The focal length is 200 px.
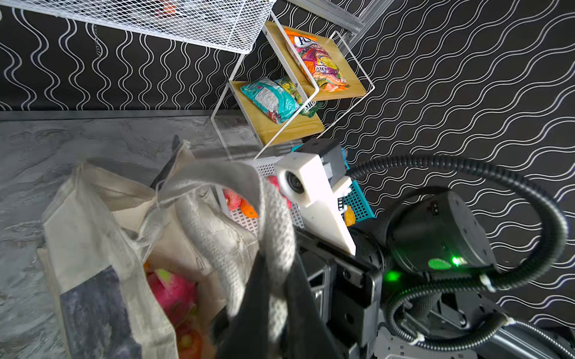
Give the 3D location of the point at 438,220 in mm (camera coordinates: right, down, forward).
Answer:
(123, 38, 158)

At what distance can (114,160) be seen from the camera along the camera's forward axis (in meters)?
0.46

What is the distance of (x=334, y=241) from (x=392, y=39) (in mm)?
698

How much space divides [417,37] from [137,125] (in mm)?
811

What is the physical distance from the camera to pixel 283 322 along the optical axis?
2.52 inches

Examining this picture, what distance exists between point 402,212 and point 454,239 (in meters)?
0.04

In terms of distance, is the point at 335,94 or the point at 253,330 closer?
the point at 253,330

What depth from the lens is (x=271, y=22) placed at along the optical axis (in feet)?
1.44

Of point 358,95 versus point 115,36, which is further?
point 358,95

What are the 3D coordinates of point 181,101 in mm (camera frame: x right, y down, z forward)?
(-299, -186, 596)

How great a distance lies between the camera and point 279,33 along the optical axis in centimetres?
43.5

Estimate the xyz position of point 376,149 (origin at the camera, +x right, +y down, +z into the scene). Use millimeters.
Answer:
(325, -63, 698)

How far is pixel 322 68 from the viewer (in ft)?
1.35

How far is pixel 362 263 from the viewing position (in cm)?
14.5

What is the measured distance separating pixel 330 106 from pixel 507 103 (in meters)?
0.49

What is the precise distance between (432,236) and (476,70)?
1.890 feet

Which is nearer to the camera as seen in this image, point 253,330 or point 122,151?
point 253,330

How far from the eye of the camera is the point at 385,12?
629 mm

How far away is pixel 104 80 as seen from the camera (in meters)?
0.44

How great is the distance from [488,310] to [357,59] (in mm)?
706

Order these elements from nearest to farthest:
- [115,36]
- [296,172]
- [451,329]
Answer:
[296,172], [451,329], [115,36]

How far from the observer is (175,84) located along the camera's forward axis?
536 mm

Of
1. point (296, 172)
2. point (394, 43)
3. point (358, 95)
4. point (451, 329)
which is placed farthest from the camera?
point (394, 43)
